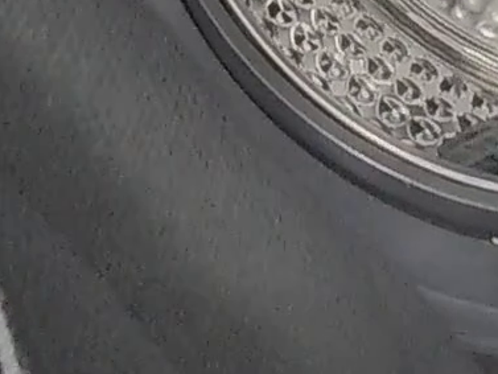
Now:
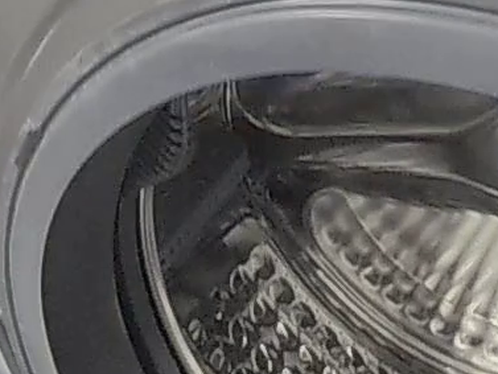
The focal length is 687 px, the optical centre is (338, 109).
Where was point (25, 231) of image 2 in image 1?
out of view
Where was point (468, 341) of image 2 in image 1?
out of view
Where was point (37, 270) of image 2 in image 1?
out of view
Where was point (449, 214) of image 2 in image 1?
out of view
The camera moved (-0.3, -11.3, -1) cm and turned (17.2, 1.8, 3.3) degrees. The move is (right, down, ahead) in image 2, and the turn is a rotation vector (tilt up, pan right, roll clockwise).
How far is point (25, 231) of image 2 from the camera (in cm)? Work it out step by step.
Match in image 1: out of view, so can't triangulate
Depth by eye ≈ 22.5 cm
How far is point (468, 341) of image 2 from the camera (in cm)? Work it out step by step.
Match in image 1: out of view, so can't triangulate
Depth by eye ≈ 54.6 cm
